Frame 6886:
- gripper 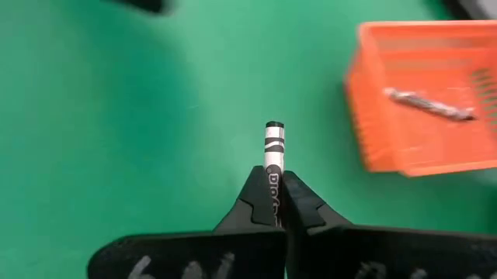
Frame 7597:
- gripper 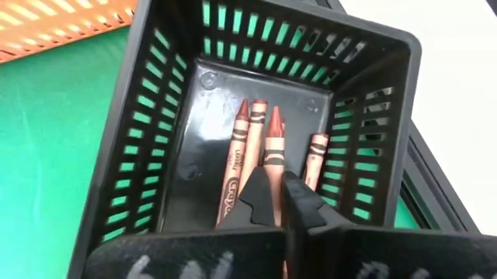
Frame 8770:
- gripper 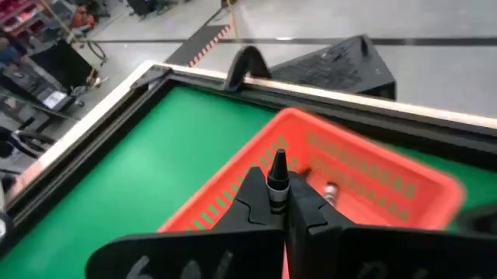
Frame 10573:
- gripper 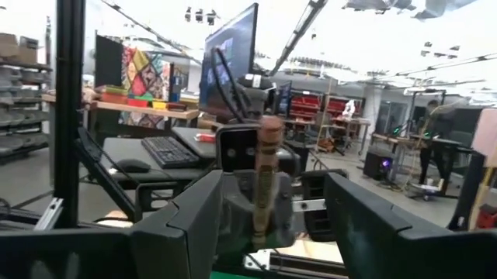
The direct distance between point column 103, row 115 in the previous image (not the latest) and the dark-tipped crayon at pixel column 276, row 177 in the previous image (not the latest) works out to 40.3cm.
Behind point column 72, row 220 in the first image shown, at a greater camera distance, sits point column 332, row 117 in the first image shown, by 5.1cm.
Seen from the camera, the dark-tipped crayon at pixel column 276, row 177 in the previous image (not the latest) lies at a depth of 9.2cm.
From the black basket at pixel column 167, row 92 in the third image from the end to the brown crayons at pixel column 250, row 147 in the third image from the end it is 5.2cm.
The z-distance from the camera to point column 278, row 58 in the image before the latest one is 187.0cm.
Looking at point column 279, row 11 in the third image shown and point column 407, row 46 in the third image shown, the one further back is point column 279, row 11 in the third image shown.
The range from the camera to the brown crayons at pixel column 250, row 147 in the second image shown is 12.8cm.
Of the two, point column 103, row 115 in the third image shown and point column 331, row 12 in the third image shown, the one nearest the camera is point column 103, row 115 in the third image shown.
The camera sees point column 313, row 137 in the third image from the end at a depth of 14.3cm.
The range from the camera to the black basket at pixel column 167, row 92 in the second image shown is 13.3cm.
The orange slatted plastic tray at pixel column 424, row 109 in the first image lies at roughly 23.5cm from the camera.
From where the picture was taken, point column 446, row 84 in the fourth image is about 442.5cm away.
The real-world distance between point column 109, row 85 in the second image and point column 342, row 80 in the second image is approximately 13.5cm.
